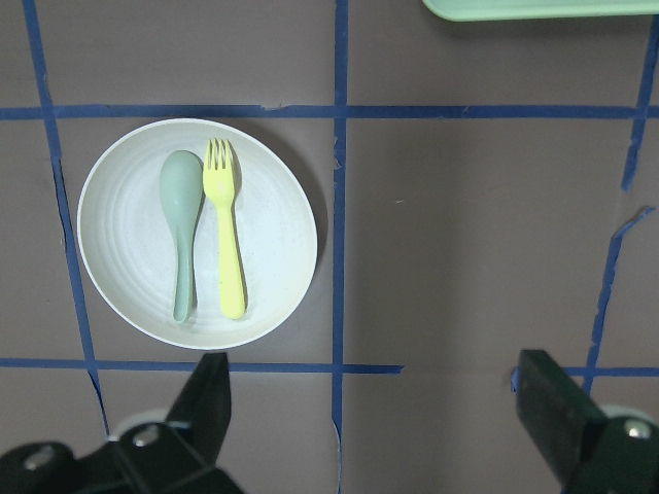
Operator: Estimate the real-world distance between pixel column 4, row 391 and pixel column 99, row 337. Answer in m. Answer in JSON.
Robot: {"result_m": 0.124}
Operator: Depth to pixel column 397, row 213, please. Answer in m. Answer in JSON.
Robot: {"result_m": 0.410}
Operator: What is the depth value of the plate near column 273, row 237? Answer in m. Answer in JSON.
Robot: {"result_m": 0.418}
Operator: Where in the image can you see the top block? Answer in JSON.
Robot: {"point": null}
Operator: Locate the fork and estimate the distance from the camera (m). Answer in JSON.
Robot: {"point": [229, 247], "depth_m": 0.410}
